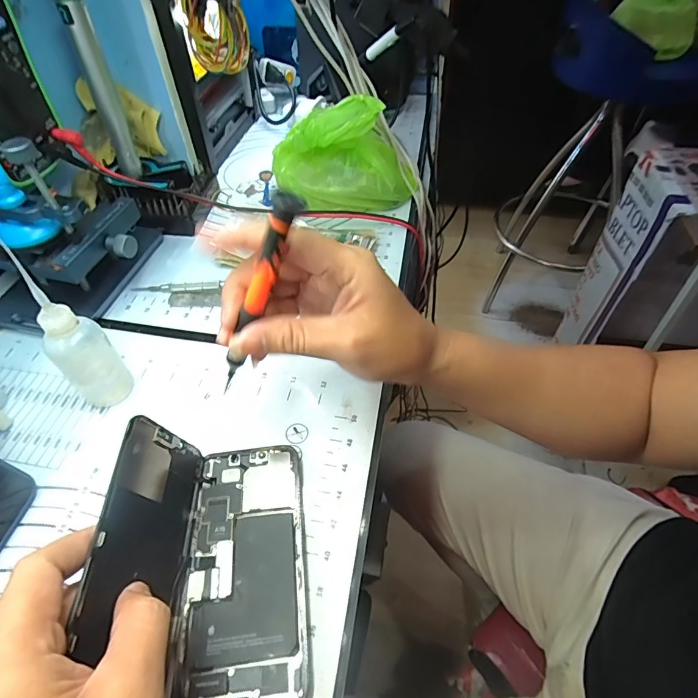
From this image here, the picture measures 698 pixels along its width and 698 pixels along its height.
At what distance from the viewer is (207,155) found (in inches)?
20.92

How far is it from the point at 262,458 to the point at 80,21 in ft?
1.332

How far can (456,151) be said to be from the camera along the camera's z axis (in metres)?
1.317

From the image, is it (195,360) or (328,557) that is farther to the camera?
(195,360)

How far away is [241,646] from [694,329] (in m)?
1.179

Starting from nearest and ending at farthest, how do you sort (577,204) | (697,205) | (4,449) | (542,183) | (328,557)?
(328,557), (4,449), (697,205), (542,183), (577,204)

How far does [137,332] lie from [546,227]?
1.710 metres

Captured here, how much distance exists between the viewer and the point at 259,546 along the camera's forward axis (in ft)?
0.861

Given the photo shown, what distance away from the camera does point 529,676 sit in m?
0.470

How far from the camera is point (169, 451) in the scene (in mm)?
264

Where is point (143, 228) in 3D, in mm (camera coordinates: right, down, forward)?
(-223, -131, 461)

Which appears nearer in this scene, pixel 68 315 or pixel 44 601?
pixel 44 601

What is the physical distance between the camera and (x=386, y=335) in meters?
0.241

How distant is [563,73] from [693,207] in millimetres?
520

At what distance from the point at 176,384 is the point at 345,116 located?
0.992 ft

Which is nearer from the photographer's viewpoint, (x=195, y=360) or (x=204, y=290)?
(x=195, y=360)

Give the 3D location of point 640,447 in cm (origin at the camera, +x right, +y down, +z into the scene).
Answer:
(23.0, 7.8, 33.6)

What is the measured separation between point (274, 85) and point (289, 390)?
57.6 cm

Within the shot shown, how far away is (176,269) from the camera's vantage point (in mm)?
433

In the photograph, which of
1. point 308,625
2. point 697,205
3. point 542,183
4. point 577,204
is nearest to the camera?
point 308,625

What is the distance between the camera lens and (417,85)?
0.752 meters

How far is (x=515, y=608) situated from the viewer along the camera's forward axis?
490 millimetres

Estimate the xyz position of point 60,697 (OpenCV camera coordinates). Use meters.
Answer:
(-0.102, 0.123, 0.150)
